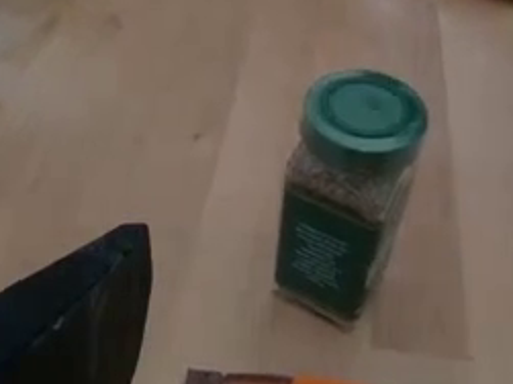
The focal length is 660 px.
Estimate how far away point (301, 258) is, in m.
0.27
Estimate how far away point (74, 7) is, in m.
0.46
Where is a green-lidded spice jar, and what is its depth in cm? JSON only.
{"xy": [366, 113], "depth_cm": 23.1}
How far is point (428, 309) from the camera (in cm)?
30.1
